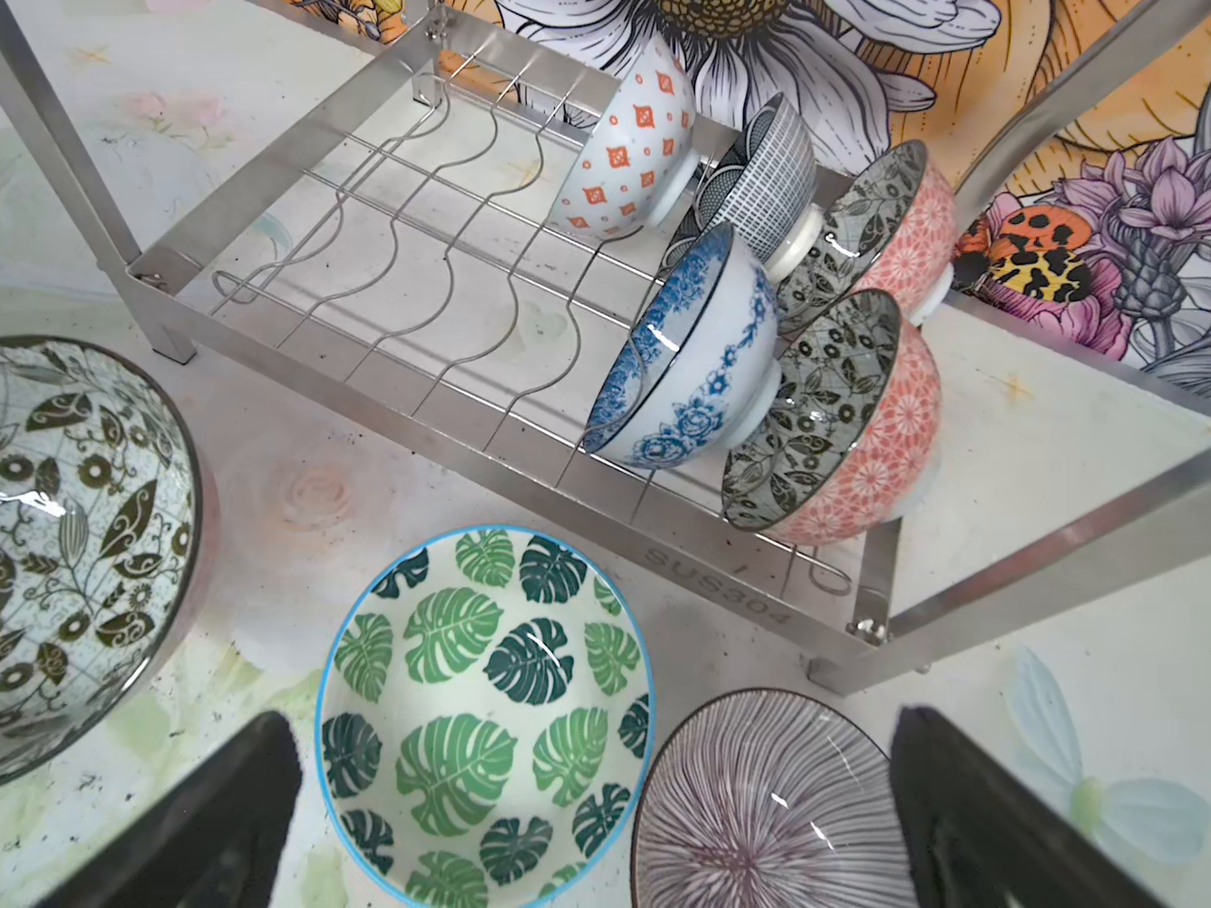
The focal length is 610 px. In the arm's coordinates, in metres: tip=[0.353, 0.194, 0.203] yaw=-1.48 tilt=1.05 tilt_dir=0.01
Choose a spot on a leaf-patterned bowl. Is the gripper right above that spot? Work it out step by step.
Leaf-patterned bowl: pixel (488, 687)
Spot straight below the gripper: (526, 794)
Offset right in the image ≈ -0.019 m
Offset up in the image ≈ 0.038 m
Image right, in the arm's axes = (cos(yaw), sin(yaw)) = (cos(-1.48), sin(-1.48)) = (0.091, -0.996)
Image up, in the arm's axes = (-sin(yaw), cos(yaw)) = (0.996, 0.091)
Move = offset right * image right + offset up * image up = -0.019 * (0.091, -0.996) + 0.038 * (0.996, 0.091) = (0.036, 0.022) m
Target = tip + move = (0.353, 0.194) + (0.036, 0.022) = (0.389, 0.216) m
Distance to move = sqrt(0.036^2 + 0.022^2) = 0.042 m
Lined up (within 0.02 m)? 0.042 >= 0.02, so no
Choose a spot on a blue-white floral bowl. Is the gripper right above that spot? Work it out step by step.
Blue-white floral bowl: pixel (693, 377)
Spot straight below the gripper: (526, 794)
Offset right in the image ≈ 0.050 m
Offset up in the image ≈ 0.123 m
Image right, in the arm's axes = (cos(yaw), sin(yaw)) = (cos(-1.48), sin(-1.48)) = (0.091, -0.996)
Image up, in the arm's axes = (-sin(yaw), cos(yaw)) = (0.996, 0.091)
Move = offset right * image right + offset up * image up = 0.050 * (0.091, -0.996) + 0.123 * (0.996, 0.091) = (0.127, -0.039) m
Target = tip + move = (0.353, 0.194) + (0.127, -0.039) = (0.480, 0.155) m
Distance to move = sqrt(0.127^2 + (-0.039)^2) = 0.133 m
Lined up (within 0.02 m)? 0.133 >= 0.02, so no
